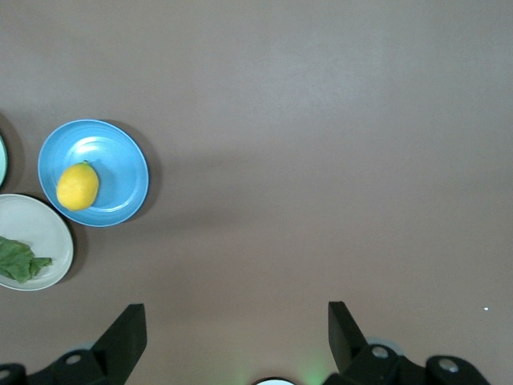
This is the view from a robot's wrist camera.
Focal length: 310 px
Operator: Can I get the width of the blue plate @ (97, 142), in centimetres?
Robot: 19.8 centimetres
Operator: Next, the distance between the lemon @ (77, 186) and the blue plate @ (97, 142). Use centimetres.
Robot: 9.1 centimetres
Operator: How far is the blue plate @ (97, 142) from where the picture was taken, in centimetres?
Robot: 55.7 centimetres
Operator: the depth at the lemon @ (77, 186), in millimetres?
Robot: 517 millimetres
